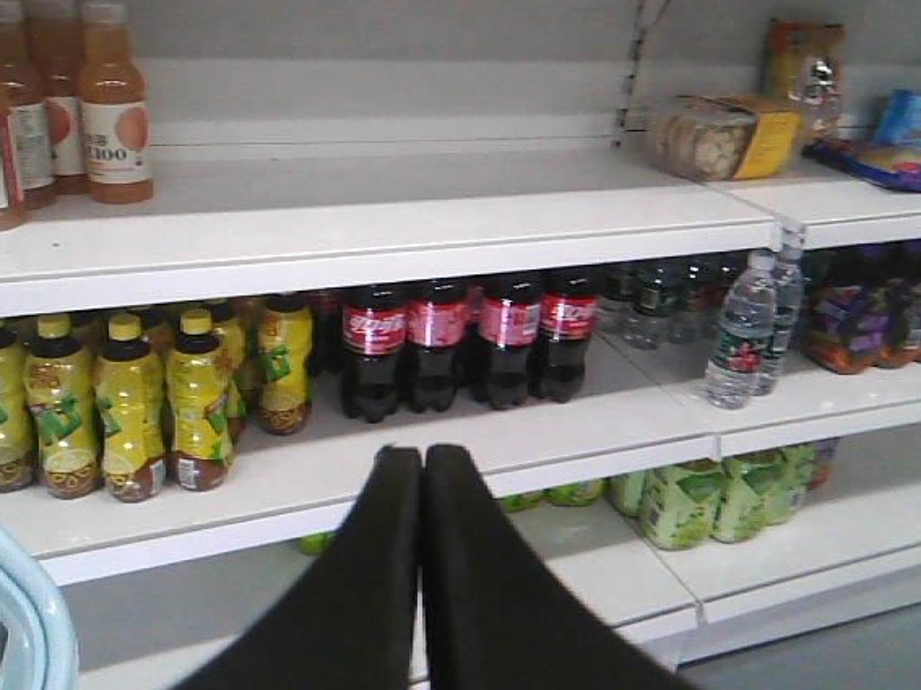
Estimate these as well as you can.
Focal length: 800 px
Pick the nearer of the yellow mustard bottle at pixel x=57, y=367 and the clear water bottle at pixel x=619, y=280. The yellow mustard bottle is closer.
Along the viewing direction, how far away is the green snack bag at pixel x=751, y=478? The depth is 47.0 in.
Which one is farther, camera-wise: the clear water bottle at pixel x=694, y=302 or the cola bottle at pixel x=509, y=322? Farther: the clear water bottle
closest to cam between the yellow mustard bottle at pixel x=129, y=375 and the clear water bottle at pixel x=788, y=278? The yellow mustard bottle is the nearer one.
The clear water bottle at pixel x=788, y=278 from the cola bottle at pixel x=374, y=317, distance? Somewhere around 21.8 in.
